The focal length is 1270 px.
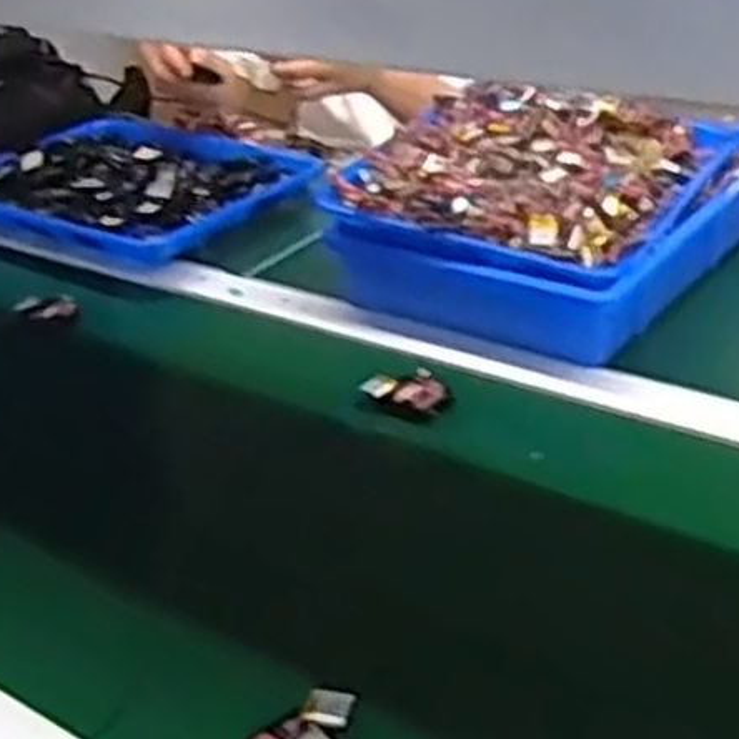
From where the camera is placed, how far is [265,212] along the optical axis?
110.3 centimetres

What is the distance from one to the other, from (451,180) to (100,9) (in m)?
0.59

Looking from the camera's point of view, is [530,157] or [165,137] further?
[165,137]

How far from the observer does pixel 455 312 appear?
35.95 inches

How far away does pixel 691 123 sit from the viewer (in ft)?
3.35

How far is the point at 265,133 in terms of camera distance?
124.8cm

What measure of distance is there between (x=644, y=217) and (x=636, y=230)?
20 millimetres

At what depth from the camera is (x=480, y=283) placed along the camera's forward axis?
2.921 feet

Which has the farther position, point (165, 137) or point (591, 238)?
point (165, 137)

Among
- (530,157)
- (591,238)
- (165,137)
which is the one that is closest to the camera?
(591,238)

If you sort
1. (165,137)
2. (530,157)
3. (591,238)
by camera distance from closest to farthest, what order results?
(591,238)
(530,157)
(165,137)

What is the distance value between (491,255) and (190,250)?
0.936 ft

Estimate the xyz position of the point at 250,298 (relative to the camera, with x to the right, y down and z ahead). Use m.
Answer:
(-0.095, -0.057, 1.005)

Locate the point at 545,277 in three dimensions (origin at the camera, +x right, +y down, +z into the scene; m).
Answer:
(0.117, -0.064, 0.871)

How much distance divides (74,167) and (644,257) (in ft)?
1.82

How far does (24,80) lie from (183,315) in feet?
1.23

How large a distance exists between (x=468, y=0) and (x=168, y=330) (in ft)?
2.62

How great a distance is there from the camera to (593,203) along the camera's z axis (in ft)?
2.93

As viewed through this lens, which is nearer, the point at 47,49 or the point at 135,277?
the point at 135,277

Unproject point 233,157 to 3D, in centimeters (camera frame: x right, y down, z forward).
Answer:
(-12.5, -19.7, 115.9)

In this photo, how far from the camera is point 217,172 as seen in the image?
1.14 meters

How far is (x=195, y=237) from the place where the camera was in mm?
1039

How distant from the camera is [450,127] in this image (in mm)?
1022
